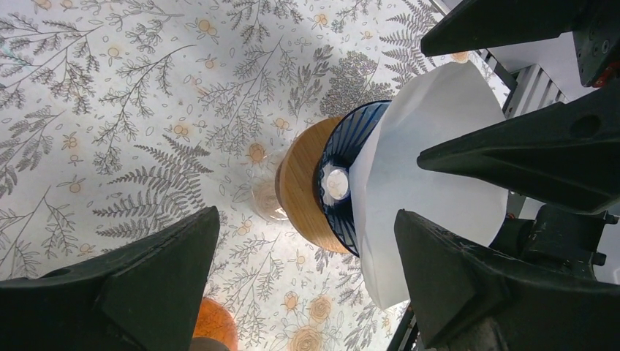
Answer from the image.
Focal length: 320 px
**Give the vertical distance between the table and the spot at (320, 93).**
Measured up from the table, the spot at (320, 93) is at 0 mm.

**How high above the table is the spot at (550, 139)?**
Relative to the table, the height of the spot at (550, 139) is 279 mm.

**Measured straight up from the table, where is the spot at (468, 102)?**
Measured up from the table, the spot at (468, 102) is at 235 mm.

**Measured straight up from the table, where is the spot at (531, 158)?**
Measured up from the table, the spot at (531, 158) is at 263 mm.

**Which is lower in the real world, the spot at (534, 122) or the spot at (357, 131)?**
Of the spot at (534, 122) and the spot at (357, 131), the spot at (357, 131) is lower.

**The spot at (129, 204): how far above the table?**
Relative to the table, the height of the spot at (129, 204) is 0 mm.

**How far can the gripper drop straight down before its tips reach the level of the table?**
The tool tip's height over the table is 209 mm.

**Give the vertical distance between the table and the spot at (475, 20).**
Measured up from the table, the spot at (475, 20) is at 227 mm.

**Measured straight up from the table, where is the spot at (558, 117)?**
The spot at (558, 117) is 282 mm above the table.

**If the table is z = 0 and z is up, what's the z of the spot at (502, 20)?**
The spot at (502, 20) is 234 mm above the table.

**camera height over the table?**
The camera is 349 mm above the table.

